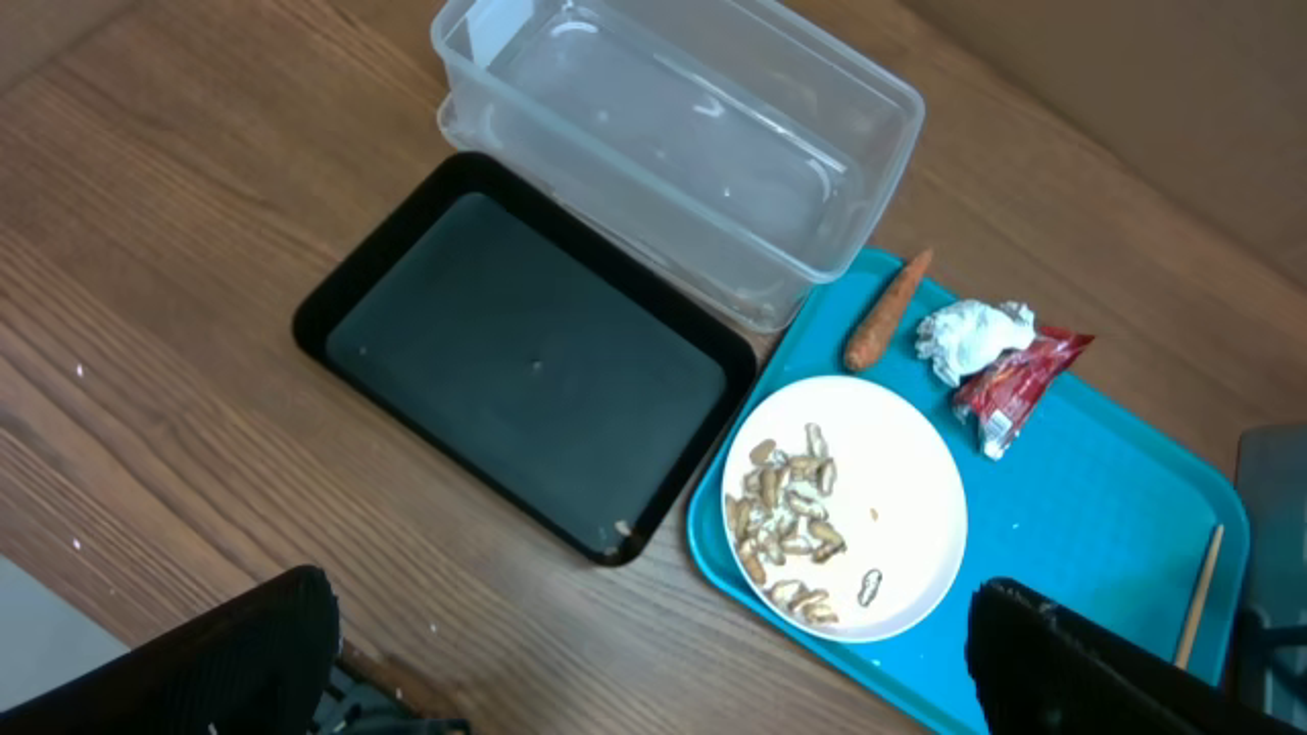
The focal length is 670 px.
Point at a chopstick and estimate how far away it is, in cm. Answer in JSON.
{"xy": [1218, 533], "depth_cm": 54.4}
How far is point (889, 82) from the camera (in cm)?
48.0
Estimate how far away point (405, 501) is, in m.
0.43
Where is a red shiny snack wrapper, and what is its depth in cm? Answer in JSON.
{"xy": [1001, 395], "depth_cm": 51.4}
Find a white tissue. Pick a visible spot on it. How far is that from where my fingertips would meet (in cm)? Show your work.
Where the fingertips would meet: at (648, 605), depth ≈ 9.5 cm
White tissue: at (969, 333), depth ≈ 51.1 cm
Ahead = object depth - fingertip depth = 51.1 - 9.5 = 41.6 cm
Right of the fingertips ≈ 24.4 cm
Down from the fingertips ≈ -6.2 cm
Total distance = √(ahead² + right² + down²) = √(41.6² + 24.4² + (-6.2)²) = 48.6 cm
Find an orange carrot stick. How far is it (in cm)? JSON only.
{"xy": [868, 344], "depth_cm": 50.5}
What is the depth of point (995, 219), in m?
0.60
